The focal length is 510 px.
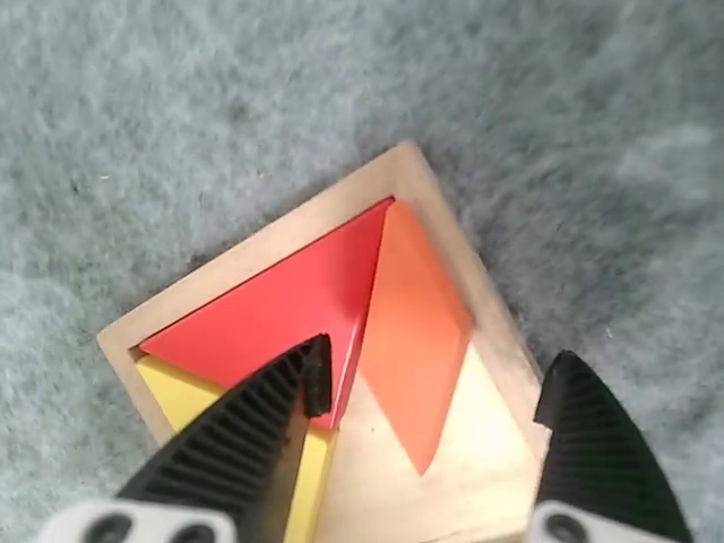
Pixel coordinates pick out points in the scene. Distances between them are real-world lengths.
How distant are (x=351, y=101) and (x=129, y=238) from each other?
8.7cm

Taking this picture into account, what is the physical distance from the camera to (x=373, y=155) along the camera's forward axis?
13.2 centimetres

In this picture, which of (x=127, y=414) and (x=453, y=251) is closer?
(x=453, y=251)

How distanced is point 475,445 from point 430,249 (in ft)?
0.18

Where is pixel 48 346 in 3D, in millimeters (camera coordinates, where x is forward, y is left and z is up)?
(189, 120, -28)

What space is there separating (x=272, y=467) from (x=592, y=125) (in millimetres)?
97

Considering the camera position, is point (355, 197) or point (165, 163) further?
point (165, 163)

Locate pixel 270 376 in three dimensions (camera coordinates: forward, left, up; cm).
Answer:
(10.8, 2.1, -2.2)

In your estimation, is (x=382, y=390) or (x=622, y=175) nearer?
(x=622, y=175)

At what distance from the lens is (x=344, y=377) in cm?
14.1

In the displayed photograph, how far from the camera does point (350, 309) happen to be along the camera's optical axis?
0.13m

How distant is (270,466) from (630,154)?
0.10m

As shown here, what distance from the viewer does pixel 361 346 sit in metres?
0.14

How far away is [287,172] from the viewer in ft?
0.46

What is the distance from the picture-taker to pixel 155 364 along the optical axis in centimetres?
16.3

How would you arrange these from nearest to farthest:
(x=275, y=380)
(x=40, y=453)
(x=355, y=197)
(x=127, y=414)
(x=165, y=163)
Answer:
1. (x=275, y=380)
2. (x=355, y=197)
3. (x=165, y=163)
4. (x=127, y=414)
5. (x=40, y=453)

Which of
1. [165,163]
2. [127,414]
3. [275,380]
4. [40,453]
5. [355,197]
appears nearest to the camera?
[275,380]

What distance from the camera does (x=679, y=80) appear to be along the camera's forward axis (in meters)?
0.11

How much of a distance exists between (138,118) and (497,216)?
0.11 m

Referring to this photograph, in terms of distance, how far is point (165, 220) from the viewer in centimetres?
15.9

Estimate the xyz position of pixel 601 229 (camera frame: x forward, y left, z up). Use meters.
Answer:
(0.118, -0.053, 0.010)

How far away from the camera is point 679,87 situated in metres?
0.11

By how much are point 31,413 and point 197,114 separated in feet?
0.47
